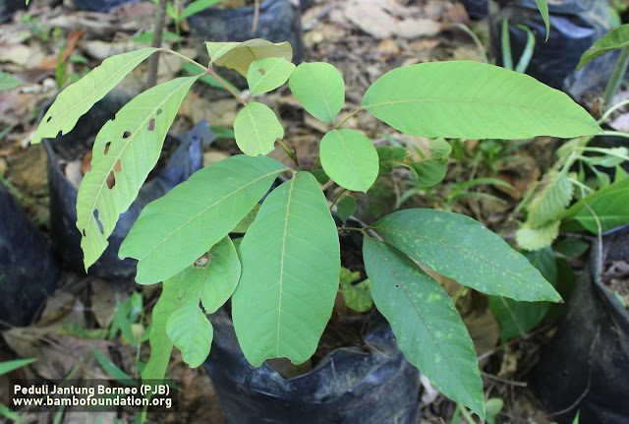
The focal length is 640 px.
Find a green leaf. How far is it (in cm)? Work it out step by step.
Position in the image: (474, 102)
Edge pixels: (366, 92), (598, 124)
Apparent size = √((598 - 366)² + (124 - 92)²) = 234 px
Physical size ≈ 15.8 cm
Distance from the camera = focal length × physical size / apparent size = 640 × 15.8 / 234 = 43.2 cm
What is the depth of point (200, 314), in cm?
48.2
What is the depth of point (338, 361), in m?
0.556
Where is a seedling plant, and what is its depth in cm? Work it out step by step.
Position in the image: (300, 205)
Edge pixels: (80, 201), (599, 130)
Apparent size = √((599 - 80)² + (201 - 130)²) = 524 px
Physical size ≈ 37.4 cm
Distance from the camera = focal length × physical size / apparent size = 640 × 37.4 / 524 = 45.7 cm
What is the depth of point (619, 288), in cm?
66.4
